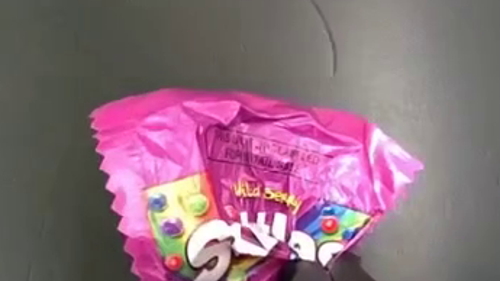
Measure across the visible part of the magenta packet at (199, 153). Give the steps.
Actual span ≈ 4.7 cm
Edges: (145, 94), (295, 257)
Span in pixels = √((295 - 145)² + (257 - 94)²) = 222 px
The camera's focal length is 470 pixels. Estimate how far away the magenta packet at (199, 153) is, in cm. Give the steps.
Distance = focal length · actual span / span in pixels = 470 · 4.7 / 222 = 10.0 cm
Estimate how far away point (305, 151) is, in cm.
10.2
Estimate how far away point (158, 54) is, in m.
0.114
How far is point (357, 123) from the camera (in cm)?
10.4
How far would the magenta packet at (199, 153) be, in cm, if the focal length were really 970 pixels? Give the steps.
Distance = focal length · actual span / span in pixels = 970 · 4.7 / 222 = 20.5 cm
